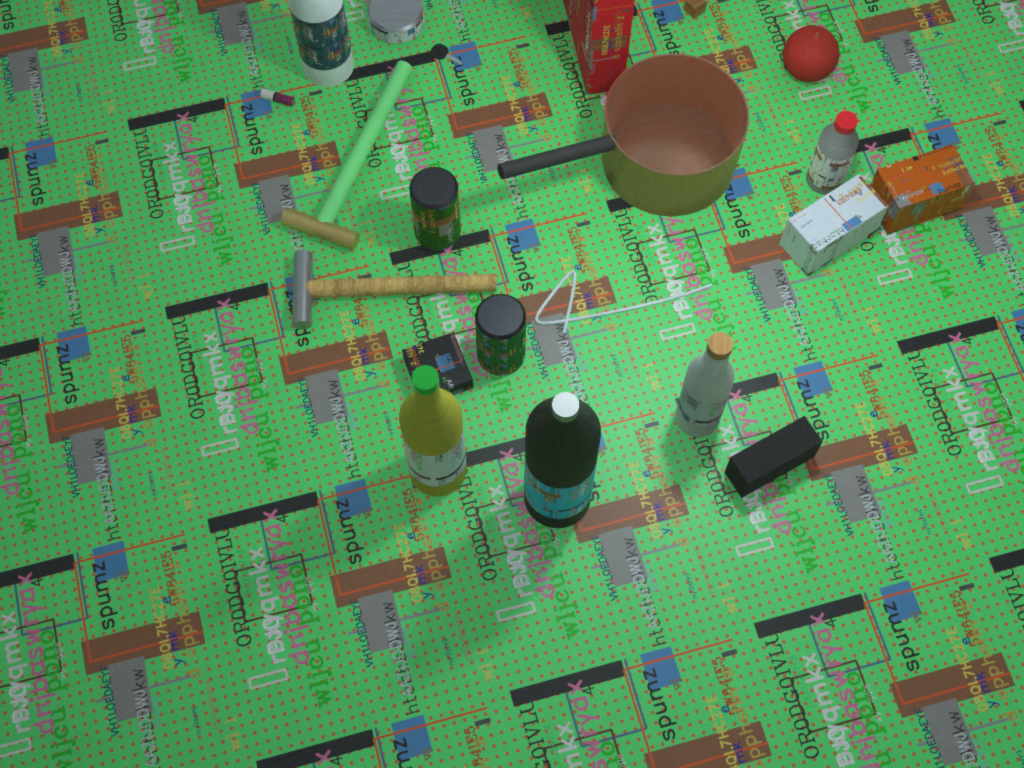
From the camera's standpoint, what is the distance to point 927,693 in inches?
69.52

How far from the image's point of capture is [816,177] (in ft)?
6.638

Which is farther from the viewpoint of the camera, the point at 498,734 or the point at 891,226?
the point at 891,226

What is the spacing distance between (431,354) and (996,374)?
2.514 feet

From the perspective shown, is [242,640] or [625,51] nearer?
[242,640]

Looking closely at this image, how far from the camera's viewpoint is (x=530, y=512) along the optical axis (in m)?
1.848

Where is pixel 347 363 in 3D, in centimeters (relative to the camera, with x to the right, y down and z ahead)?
(-22.4, -2.8, 194.4)

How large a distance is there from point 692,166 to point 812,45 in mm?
246

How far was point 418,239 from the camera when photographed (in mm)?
2006

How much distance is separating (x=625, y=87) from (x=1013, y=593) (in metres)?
0.865

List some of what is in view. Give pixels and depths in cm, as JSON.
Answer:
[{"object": "hammer", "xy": [372, 287], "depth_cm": 196.4}, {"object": "can", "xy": [500, 334], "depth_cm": 182.6}]

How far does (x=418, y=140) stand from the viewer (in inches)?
82.15

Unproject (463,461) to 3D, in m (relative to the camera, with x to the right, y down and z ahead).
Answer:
(-0.062, 0.099, 1.819)

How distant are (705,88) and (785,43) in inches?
6.00

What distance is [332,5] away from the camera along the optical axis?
1.970 m

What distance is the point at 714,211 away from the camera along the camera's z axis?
6.690 ft

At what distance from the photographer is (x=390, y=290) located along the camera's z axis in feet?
6.450
